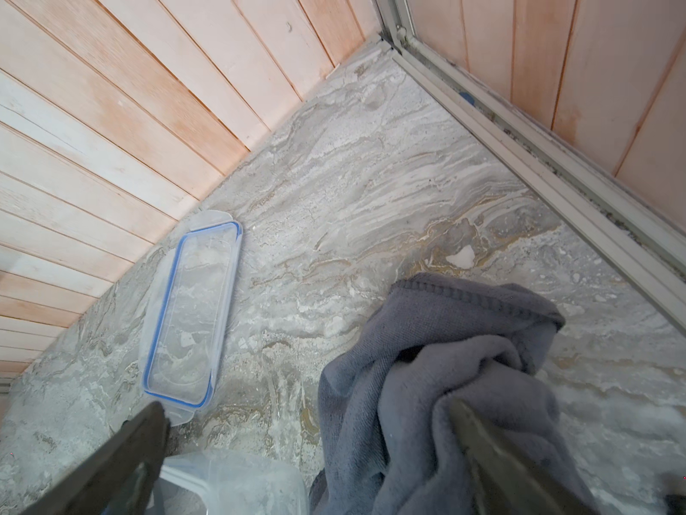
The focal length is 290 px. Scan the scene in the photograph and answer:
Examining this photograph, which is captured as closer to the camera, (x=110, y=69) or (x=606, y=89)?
(x=606, y=89)

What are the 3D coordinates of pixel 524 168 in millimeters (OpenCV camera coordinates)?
(155, -72, 269)

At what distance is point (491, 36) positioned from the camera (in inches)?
11.61

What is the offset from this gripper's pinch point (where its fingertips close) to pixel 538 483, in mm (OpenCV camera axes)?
(51, -6, -30)

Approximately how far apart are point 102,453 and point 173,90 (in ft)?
1.528

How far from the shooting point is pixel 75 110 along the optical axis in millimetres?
360

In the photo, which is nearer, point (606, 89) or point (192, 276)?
point (606, 89)

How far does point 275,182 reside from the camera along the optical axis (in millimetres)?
414

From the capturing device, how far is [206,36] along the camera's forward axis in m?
0.365

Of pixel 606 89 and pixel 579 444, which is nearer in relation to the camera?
pixel 579 444

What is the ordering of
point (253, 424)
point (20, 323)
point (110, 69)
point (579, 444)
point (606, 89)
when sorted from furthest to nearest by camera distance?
point (20, 323) → point (110, 69) → point (253, 424) → point (606, 89) → point (579, 444)

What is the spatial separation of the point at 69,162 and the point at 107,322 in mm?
294

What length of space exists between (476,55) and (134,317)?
629 mm

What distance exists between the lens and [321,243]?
0.340m

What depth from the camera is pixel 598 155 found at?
275 mm

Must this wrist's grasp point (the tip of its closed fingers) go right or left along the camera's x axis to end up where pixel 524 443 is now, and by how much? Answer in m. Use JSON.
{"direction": "right", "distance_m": 0.069}

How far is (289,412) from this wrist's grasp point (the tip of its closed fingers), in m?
0.222

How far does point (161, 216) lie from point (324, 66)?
392 mm

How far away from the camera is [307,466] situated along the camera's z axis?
0.264m

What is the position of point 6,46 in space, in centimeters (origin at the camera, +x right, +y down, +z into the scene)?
(-39.8, -23.4, 29.1)

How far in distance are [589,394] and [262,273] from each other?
316 millimetres

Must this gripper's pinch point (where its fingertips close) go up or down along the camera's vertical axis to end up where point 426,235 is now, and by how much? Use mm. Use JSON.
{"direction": "up", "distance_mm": 69}

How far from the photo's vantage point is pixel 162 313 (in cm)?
43.6

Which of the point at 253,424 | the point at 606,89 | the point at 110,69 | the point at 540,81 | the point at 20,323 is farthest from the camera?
the point at 20,323

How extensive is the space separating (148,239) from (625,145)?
0.687 metres

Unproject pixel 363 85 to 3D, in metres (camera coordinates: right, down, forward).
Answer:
(0.026, -0.216, 0.390)

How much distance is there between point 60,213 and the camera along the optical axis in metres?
0.447
